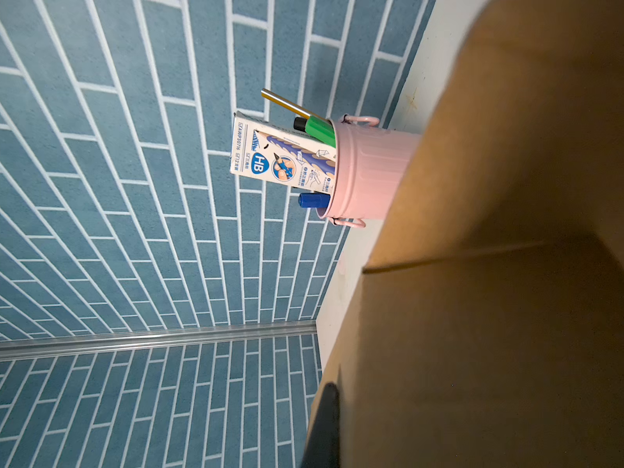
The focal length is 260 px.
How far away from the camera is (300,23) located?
0.998 feet

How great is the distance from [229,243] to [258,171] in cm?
32.1

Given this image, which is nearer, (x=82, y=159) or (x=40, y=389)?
(x=82, y=159)

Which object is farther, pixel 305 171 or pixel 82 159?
pixel 82 159

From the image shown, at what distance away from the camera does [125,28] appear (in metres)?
0.30

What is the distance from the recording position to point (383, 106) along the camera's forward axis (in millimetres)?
376

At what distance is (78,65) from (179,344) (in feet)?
2.23

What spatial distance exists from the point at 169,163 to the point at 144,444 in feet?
2.07

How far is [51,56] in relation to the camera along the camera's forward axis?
0.31m

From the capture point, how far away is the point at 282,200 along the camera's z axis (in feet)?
1.60

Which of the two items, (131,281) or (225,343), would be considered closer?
(131,281)

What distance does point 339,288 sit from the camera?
60.0cm

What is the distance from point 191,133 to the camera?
385mm

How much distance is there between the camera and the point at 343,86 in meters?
0.35

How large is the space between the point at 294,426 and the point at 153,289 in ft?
1.59

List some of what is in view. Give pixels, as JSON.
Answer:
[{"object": "cardboard", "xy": [525, 324]}]

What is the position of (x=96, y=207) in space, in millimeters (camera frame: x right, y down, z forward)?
(-338, -38, 458)

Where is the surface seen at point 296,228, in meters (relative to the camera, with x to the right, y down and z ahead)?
(-0.028, -0.008, 0.545)
